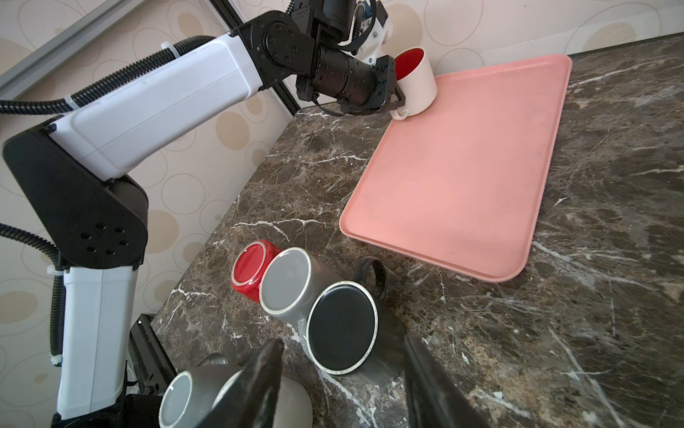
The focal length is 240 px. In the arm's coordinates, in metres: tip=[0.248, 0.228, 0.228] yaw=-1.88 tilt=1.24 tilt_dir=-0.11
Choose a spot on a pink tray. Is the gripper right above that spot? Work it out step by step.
Pink tray: pixel (445, 202)
Where the gripper would land: (446, 399)
Gap right in the image: about 0.063 m
Gap up in the image: about 0.214 m
Image right, in the arm's axes = (cos(yaw), sin(yaw)) = (cos(-1.88), sin(-1.88)) = (-0.304, -0.953)
Image up, in the arm's axes = (-sin(yaw), cos(yaw)) = (0.953, -0.304)
Move = gap right * image right + gap up * image up = 0.063 * (-0.304, -0.953) + 0.214 * (0.953, -0.304) = (0.185, -0.125) m
Target = tip + move = (0.248, 0.228) + (0.185, -0.125) = (0.433, 0.103) m
Length of the move = sqrt(0.185^2 + (-0.125)^2) = 0.223 m
Lined up (within 0.02 m)? 0.223 >= 0.02, so no
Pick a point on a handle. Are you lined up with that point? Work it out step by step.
Handle: pixel (367, 262)
Where the gripper would land: (446, 399)
Gap right in the image: about -0.039 m
Gap up in the image: about 0.115 m
Image right, in the arm's axes = (cos(yaw), sin(yaw)) = (cos(-1.88), sin(-1.88)) = (-0.304, -0.953)
Image up, in the arm's axes = (-sin(yaw), cos(yaw)) = (0.953, -0.304)
Move = gap right * image right + gap up * image up = -0.039 * (-0.304, -0.953) + 0.115 * (0.953, -0.304) = (0.121, 0.002) m
Target = tip + move = (0.248, 0.228) + (0.121, 0.002) = (0.369, 0.230) m
Length of the move = sqrt(0.121^2 + 0.002^2) = 0.121 m
Lined up (within 0.02 m)? 0.121 >= 0.02, so no
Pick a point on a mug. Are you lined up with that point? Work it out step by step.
Mug: pixel (416, 82)
Where the gripper would land: (446, 399)
Gap right in the image: about 0.085 m, ignoring height (the point only appears left of the landing spot because of the viewpoint)
Gap up in the image: about 0.414 m
Image right, in the arm's axes = (cos(yaw), sin(yaw)) = (cos(-1.88), sin(-1.88)) = (-0.304, -0.953)
Image up, in the arm's axes = (-sin(yaw), cos(yaw)) = (0.953, -0.304)
Move = gap right * image right + gap up * image up = 0.085 * (-0.304, -0.953) + 0.414 * (0.953, -0.304) = (0.369, -0.207) m
Target = tip + move = (0.248, 0.228) + (0.369, -0.207) = (0.617, 0.021) m
Length of the move = sqrt(0.369^2 + (-0.207)^2) = 0.423 m
Lined up (within 0.02 m)? 0.423 >= 0.02, so no
